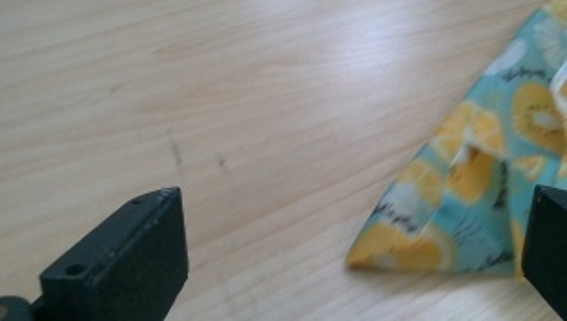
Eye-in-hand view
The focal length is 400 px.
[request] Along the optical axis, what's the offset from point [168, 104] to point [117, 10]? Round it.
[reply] About 8 cm.
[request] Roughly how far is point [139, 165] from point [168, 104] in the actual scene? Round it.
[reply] About 5 cm.
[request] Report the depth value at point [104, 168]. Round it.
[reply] About 22 cm.
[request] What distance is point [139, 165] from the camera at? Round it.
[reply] About 22 cm.
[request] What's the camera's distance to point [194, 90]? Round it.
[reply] About 26 cm.
